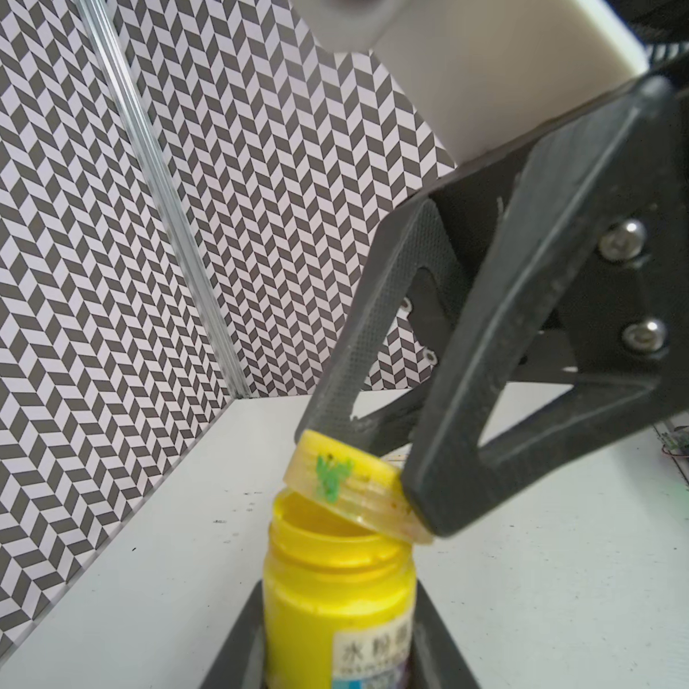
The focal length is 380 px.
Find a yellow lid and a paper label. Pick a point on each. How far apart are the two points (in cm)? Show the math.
Yellow lid: at (336, 475), depth: about 7.4 cm
Paper label: at (371, 651), depth: about 7.0 cm
Gap in the image plane: about 3.0 cm
Depth gap = 7.4 - 7.0 = 0.4 cm
Distance = sqrt(gap in the image plane^2 + depth gap^2) = sqrt(3.0^2 + 0.4^2) = 3.0 cm
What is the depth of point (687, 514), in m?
0.365
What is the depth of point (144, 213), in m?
0.675
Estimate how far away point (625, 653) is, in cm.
28.9
